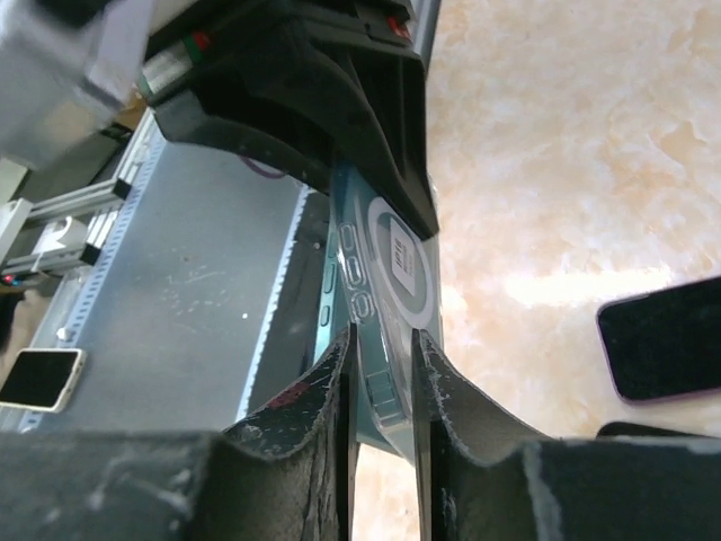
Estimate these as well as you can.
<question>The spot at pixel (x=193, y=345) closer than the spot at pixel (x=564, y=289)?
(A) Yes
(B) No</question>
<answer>B</answer>
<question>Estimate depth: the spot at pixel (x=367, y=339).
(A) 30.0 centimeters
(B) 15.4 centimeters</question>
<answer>B</answer>
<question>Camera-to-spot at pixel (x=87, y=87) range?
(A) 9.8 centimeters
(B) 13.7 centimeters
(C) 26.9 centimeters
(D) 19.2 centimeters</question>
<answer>A</answer>
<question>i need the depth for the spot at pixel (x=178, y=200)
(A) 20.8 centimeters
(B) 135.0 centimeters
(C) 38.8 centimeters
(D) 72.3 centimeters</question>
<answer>D</answer>
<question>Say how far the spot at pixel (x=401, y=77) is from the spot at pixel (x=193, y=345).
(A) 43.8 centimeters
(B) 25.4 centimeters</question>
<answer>A</answer>
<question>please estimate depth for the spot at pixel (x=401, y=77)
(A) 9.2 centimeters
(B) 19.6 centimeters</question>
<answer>B</answer>
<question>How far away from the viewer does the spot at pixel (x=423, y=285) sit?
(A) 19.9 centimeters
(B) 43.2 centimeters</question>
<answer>A</answer>
